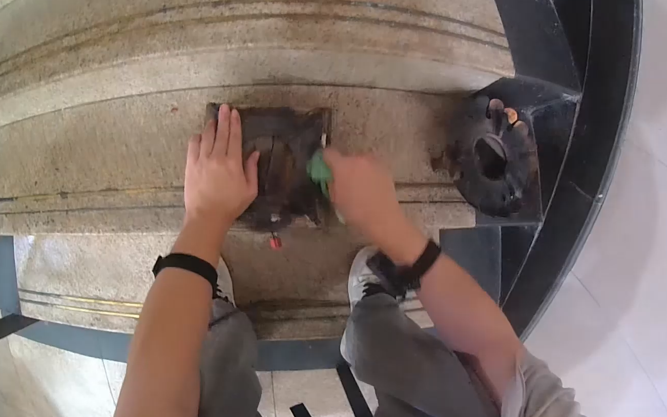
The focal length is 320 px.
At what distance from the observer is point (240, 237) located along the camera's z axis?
2.185 ft

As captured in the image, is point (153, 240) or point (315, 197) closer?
point (315, 197)

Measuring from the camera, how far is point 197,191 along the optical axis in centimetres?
37.9

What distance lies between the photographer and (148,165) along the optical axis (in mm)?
492

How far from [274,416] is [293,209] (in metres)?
0.810

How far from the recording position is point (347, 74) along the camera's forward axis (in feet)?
1.669

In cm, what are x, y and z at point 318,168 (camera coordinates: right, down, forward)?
(-2.1, -5.5, 43.7)

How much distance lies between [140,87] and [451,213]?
63.5 cm

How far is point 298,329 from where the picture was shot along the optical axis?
687mm

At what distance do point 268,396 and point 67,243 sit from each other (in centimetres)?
75.5

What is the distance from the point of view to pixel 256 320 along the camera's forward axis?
2.202ft

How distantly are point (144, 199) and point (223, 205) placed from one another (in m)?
0.225

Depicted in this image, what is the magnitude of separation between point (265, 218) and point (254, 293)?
0.934ft

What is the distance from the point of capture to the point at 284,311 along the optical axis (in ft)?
2.242

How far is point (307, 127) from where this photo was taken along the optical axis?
1.530ft

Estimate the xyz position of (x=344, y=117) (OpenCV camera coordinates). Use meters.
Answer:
(0.020, -0.163, 0.549)

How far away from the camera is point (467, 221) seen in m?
0.586

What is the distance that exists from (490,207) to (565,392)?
379 mm

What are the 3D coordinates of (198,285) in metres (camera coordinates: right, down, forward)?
(-0.135, 0.077, 0.288)
